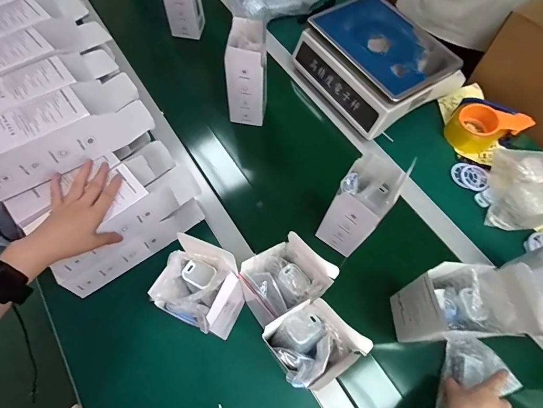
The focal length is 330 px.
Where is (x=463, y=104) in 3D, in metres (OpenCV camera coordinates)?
(0.402, -0.208, 0.686)

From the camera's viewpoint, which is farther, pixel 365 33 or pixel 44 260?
pixel 365 33

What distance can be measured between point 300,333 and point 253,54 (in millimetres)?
452

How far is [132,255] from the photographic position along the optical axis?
0.550 metres

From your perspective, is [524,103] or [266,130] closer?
[524,103]

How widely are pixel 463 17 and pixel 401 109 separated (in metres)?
0.355

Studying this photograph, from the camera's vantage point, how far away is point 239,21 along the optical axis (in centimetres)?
57.5

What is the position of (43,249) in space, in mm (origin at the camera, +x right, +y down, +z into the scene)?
(-280, 56, 401)

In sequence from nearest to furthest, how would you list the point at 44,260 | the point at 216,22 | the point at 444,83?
the point at 44,260 < the point at 444,83 < the point at 216,22

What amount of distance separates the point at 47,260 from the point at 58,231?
0.123 ft

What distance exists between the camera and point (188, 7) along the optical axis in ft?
2.489

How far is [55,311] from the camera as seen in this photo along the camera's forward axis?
0.533 m

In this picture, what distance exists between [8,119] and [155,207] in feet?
0.738

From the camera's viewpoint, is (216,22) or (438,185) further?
(216,22)

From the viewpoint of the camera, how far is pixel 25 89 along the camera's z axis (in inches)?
18.72

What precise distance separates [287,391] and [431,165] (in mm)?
560

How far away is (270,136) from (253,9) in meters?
0.312

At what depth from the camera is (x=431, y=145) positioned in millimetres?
749

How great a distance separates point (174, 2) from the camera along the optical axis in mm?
759

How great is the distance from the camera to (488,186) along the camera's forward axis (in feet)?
2.136

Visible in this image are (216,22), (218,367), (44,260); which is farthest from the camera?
(216,22)

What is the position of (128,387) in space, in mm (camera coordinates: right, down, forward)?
(-222, 285, 509)

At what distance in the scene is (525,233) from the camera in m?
0.604
